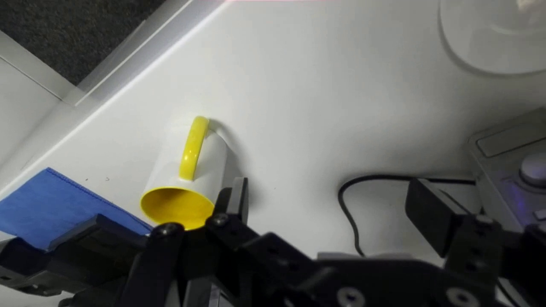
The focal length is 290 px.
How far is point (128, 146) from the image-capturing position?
38.5 cm

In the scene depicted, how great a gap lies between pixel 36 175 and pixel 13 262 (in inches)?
9.54

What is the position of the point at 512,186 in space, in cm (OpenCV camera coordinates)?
(23.2, 3.1, 27.8)

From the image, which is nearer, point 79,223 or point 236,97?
point 236,97

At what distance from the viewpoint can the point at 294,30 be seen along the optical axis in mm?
274

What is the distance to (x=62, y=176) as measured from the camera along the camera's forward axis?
428 millimetres

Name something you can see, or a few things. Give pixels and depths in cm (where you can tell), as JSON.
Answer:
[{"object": "cable", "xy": [341, 195]}, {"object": "blue cloth", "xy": [64, 205], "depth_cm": 47.8}]

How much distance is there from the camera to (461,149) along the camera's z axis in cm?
37.3

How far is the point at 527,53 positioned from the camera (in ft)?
0.904

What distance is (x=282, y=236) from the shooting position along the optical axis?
534 millimetres

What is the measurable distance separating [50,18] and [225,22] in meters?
1.512

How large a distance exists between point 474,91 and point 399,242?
32.3cm

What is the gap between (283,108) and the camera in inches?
13.27

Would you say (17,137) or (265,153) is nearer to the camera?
(265,153)

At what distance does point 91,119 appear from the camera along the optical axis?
35.5 cm

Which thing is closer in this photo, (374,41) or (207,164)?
(374,41)

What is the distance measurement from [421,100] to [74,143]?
0.431m

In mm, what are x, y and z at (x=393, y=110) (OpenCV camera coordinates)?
(142, -49, 334)
